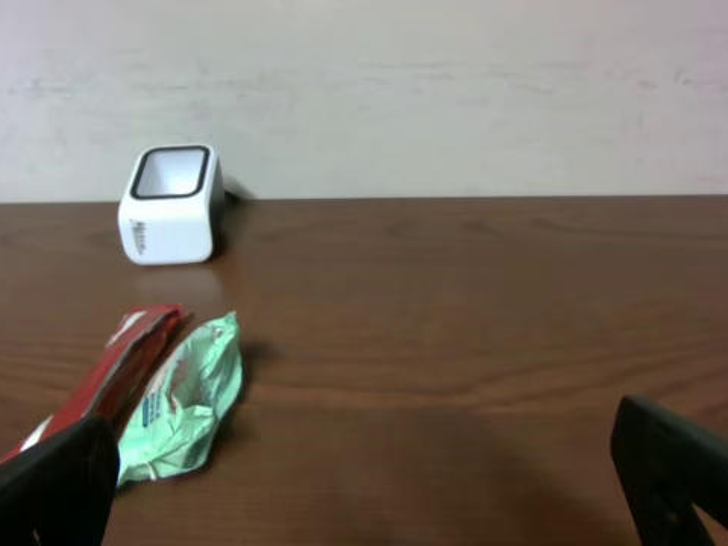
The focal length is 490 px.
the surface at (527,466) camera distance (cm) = 27.9
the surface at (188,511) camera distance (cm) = 26.1
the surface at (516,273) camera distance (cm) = 45.0
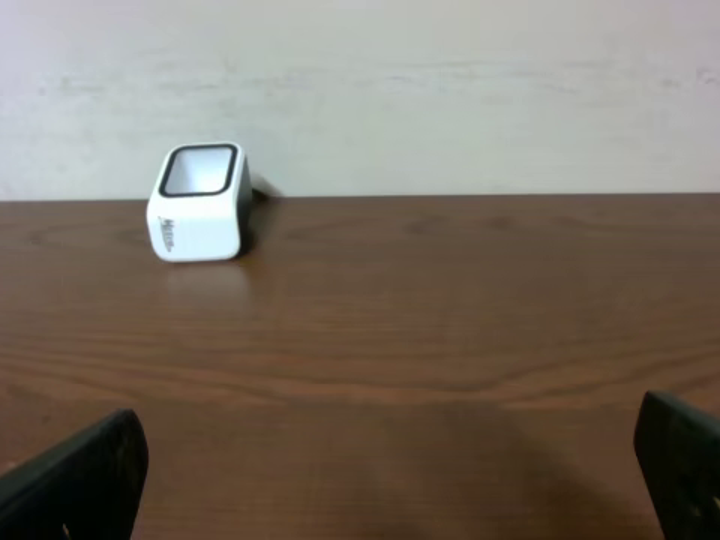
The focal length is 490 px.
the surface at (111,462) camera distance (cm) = 8.5
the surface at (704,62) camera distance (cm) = 48.8
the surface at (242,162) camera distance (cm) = 51.4
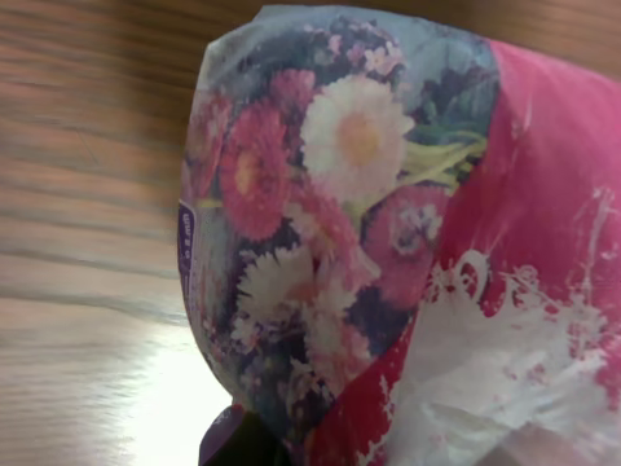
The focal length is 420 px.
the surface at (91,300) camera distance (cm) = 15.8
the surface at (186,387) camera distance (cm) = 17.6
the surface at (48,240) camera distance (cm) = 14.9
